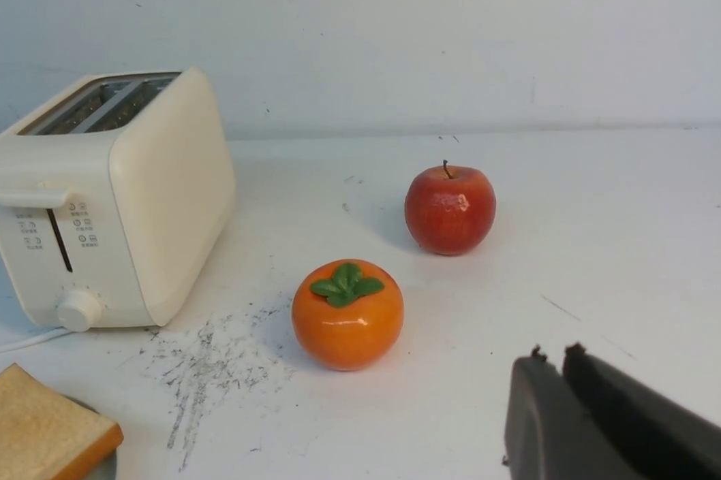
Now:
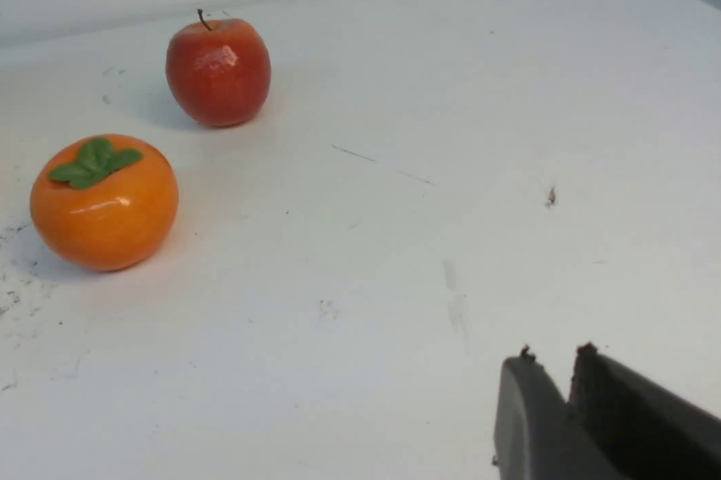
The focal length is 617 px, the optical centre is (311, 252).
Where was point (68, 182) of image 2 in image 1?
[326, 298]
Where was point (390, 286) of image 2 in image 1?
hidden
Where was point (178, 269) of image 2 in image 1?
[392, 382]
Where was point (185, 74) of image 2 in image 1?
[422, 211]
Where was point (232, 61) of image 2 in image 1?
[464, 207]
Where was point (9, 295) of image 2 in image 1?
[260, 370]
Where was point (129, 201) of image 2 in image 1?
[368, 323]
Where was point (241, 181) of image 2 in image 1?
[454, 311]
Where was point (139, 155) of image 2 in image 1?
[381, 285]
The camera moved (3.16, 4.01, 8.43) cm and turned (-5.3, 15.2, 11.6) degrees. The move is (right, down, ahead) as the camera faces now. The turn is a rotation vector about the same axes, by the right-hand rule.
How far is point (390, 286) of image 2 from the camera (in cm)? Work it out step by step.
Match in image 1: hidden, so can't triangulate
Estimated depth: about 33.0 cm
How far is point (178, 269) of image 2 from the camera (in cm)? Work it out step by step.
Match in image 1: (392, 382)
Lens distortion: small
With the camera's turn undone = (392, 382) rotated by (5.3, -15.2, -11.6) degrees = (247, 321)
Shift in x = 247 - 178 = 69 px
Pixels from centre = 247 - 311 = -64 px
Depth = (focal length * move right - pixels from centre * move ahead) / shift = (617 * 3.16 - (-64) * 8.43) / 69 = (1949.72 - (-539.52)) / 69 = 2489.24 / 69 = 36.1 cm
